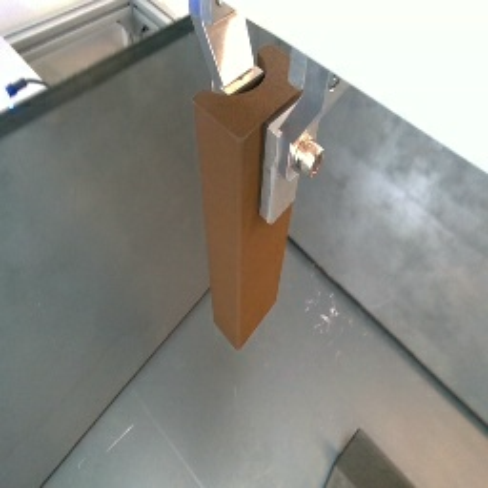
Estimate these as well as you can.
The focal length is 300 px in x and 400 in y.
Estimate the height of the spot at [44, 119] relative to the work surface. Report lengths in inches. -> About 6.6 inches
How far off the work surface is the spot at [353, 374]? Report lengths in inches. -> About 0.0 inches
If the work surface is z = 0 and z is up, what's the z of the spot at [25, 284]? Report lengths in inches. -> About 4.1 inches
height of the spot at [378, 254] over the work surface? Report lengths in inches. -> About 2.0 inches
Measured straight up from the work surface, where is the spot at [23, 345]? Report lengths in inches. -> About 3.1 inches
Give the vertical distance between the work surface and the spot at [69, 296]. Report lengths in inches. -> About 3.2 inches
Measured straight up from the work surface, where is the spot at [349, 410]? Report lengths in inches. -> About 0.0 inches
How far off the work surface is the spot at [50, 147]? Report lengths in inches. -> About 6.1 inches
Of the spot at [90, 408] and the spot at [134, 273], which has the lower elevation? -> The spot at [90, 408]
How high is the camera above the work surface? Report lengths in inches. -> About 13.6 inches
